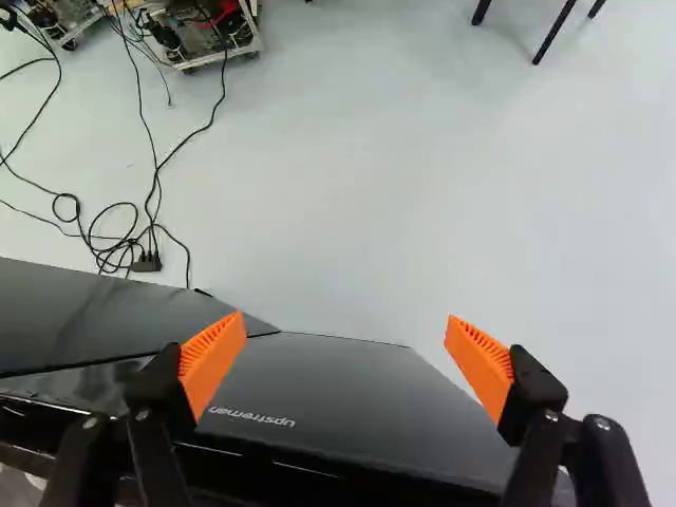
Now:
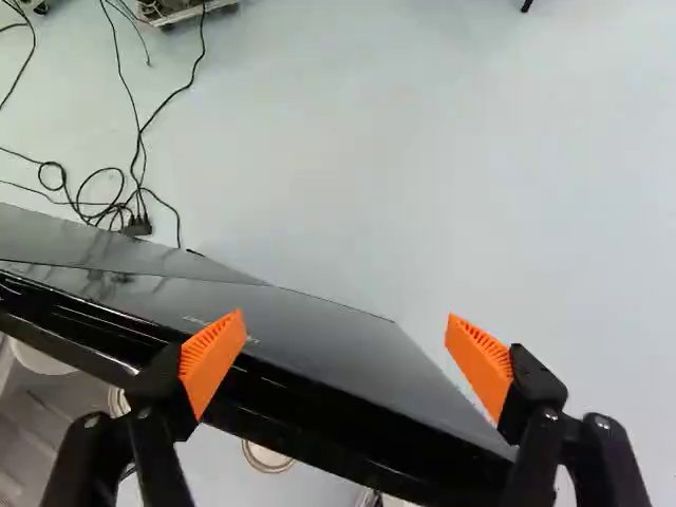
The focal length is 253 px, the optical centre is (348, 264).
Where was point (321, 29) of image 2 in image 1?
[337, 77]
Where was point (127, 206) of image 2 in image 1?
[138, 242]
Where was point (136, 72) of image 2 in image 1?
[157, 111]
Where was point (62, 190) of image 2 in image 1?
[75, 222]
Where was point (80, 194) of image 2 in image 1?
[93, 228]
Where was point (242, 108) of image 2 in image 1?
[258, 150]
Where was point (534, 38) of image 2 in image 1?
[546, 90]
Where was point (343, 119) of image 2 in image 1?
[357, 164]
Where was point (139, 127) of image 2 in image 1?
[157, 164]
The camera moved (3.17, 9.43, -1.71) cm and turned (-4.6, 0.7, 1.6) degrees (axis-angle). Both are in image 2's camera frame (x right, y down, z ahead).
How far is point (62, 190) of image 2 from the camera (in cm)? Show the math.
Match in image 1: (75, 222)
Lens distortion: too large to triangulate
Depth ≈ 113.3 cm
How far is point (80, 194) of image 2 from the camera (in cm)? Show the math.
Match in image 1: (93, 228)
Lens distortion: too large to triangulate
Depth ≈ 111.9 cm
